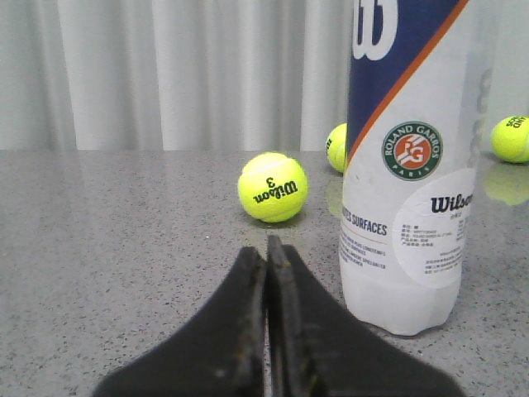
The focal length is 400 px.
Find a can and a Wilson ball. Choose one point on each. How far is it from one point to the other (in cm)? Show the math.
Can: at (421, 59), depth: about 19.0 cm
Wilson ball: at (335, 145), depth: about 52.2 cm
Gap in the image plane: about 2.0 cm
Depth gap = 52.2 - 19.0 = 33.2 cm
Total distance = sqrt(gap in the image plane^2 + depth gap^2) = sqrt(2.0^2 + 33.2^2) = 33.3 cm
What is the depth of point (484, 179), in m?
0.518
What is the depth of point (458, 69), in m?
0.190
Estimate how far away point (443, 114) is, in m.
0.197
